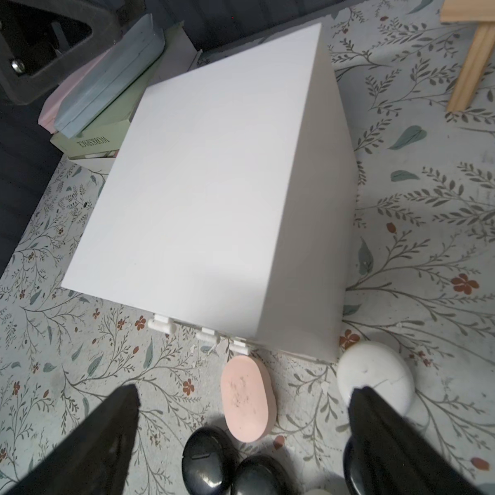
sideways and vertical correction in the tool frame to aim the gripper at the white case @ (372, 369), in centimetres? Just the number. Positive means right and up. 8.7, -7.3
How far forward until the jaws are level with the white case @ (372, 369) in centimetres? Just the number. 7.5
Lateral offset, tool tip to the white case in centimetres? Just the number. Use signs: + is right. 8.7
